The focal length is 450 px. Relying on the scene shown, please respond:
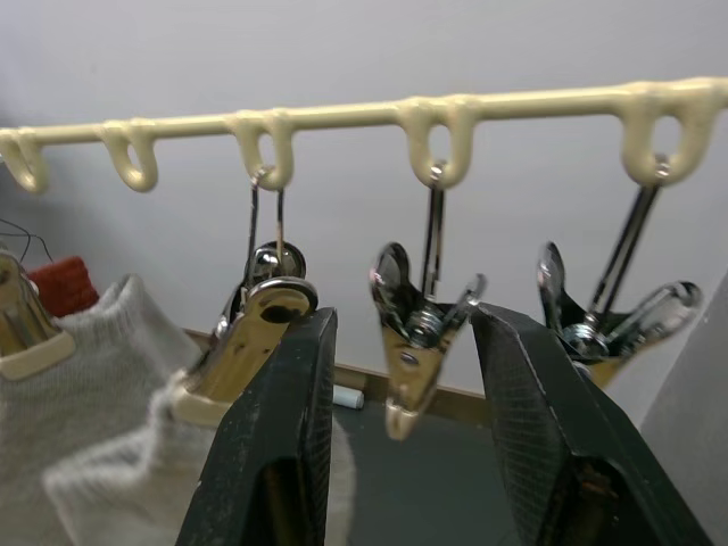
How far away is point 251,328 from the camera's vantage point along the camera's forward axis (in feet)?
0.398

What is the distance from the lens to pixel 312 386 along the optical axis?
0.071m

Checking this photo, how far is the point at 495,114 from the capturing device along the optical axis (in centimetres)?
10.6

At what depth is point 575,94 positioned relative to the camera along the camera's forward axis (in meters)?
0.095

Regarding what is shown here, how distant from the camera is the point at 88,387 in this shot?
0.165 m

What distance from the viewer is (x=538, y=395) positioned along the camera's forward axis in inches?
2.68

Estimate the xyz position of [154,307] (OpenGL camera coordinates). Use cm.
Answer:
(-9.0, -1.5, -18.8)

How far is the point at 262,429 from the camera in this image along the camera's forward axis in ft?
0.208

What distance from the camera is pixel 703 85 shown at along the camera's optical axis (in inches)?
4.17

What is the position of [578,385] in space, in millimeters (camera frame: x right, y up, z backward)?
(33, -18, -69)

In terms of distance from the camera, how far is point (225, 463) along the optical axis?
61mm
